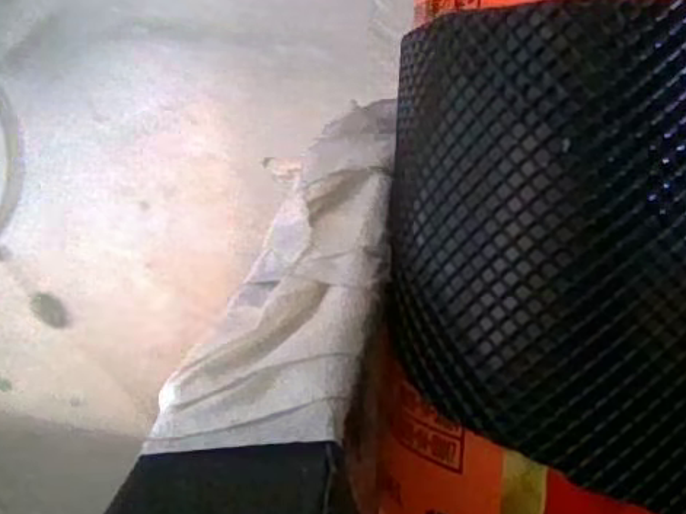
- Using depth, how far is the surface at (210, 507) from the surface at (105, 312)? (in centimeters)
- roughly 38.8cm
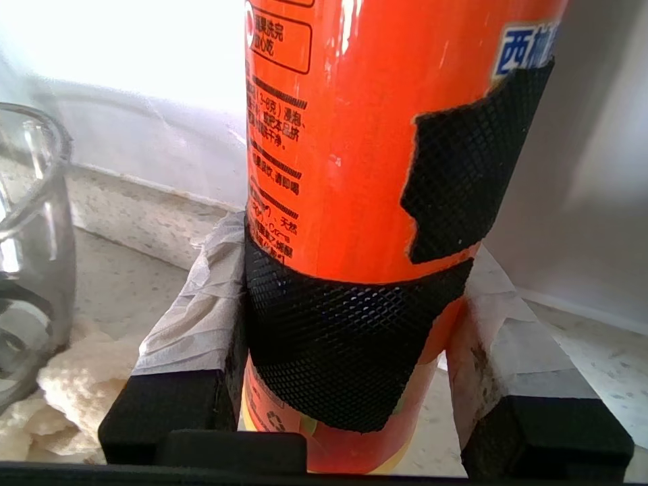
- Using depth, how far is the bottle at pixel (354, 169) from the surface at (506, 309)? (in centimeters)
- roughly 5.5cm
